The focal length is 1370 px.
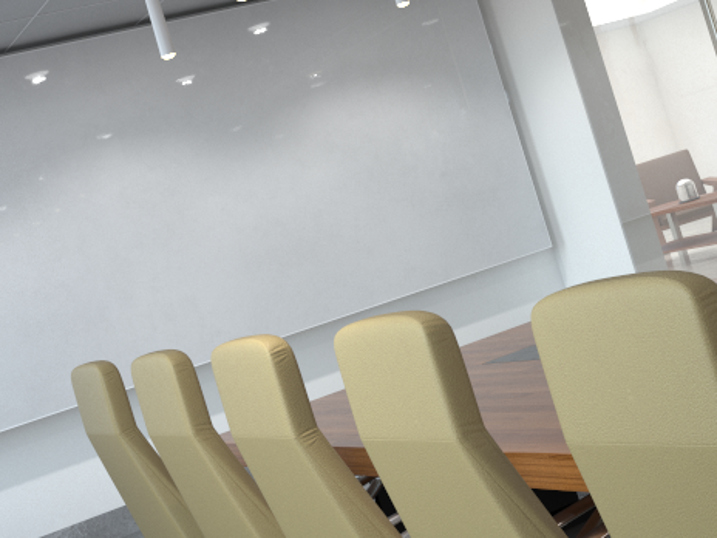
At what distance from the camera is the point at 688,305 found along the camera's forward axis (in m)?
1.97

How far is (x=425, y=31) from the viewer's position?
10.9m

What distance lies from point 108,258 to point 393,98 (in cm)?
265

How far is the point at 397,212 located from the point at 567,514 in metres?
7.11

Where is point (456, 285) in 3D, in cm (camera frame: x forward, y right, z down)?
(1105, 79, 13)

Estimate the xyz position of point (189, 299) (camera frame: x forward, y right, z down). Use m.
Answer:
(9.85, -1.21, 0.21)

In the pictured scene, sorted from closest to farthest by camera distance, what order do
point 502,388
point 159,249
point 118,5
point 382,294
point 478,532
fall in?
point 478,532 → point 502,388 → point 118,5 → point 159,249 → point 382,294

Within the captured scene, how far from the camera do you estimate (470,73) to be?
36.3ft

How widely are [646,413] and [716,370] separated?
19 cm

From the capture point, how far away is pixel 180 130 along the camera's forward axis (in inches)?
391

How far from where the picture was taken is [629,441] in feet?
7.17

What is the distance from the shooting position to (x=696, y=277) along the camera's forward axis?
2005 millimetres

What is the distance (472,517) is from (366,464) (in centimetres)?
180

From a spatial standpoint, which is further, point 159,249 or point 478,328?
point 478,328

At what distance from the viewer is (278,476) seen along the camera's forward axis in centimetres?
365

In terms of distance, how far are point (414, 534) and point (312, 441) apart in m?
0.44

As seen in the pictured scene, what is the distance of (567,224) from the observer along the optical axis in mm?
11217

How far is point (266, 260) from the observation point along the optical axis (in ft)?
33.2

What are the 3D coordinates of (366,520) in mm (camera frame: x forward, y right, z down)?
(3439, 20, 619)

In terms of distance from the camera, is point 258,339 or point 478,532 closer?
point 478,532

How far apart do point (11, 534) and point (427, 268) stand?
3653 mm

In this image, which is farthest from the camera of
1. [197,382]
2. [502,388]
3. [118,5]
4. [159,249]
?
[159,249]

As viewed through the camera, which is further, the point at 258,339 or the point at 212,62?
the point at 212,62
